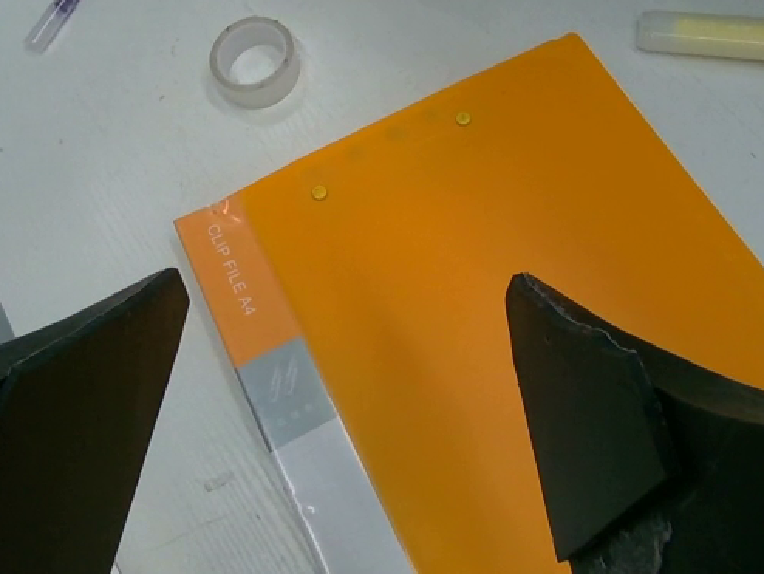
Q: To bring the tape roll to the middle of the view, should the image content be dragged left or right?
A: Right.
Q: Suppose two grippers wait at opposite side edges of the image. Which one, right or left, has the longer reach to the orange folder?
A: Left.
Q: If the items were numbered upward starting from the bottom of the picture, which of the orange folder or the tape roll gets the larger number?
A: The tape roll.
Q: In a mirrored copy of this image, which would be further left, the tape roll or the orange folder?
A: The orange folder.
